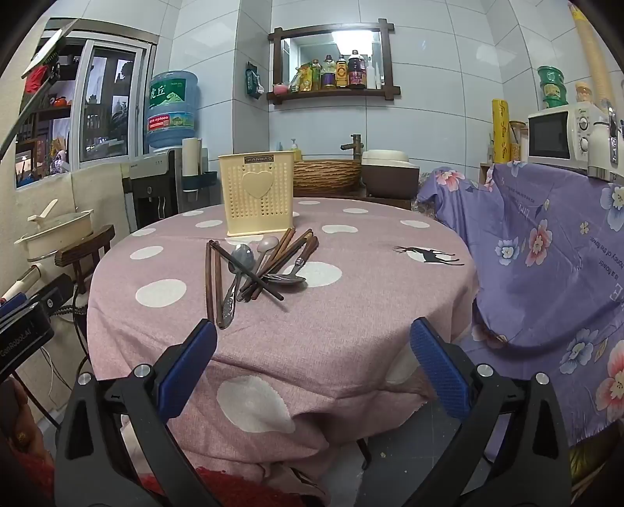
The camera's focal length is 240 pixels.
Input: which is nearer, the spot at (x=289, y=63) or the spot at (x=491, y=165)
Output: The spot at (x=491, y=165).
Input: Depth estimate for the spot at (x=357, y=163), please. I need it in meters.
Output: About 0.978 metres.
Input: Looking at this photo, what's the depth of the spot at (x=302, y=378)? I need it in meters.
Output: About 0.155 metres.
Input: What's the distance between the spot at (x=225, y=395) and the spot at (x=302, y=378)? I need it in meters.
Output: About 0.063 metres.
